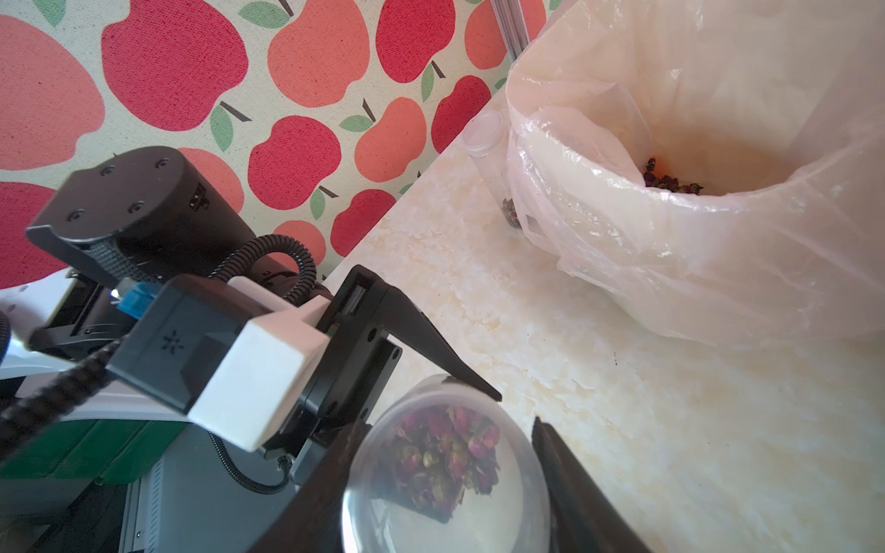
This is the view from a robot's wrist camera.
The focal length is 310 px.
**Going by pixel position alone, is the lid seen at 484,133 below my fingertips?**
No.

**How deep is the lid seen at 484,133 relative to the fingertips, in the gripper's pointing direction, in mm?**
Close to 342 millimetres.

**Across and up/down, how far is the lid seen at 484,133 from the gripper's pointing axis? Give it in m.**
Move the gripper 0.044 metres to the right and 0.055 metres up.

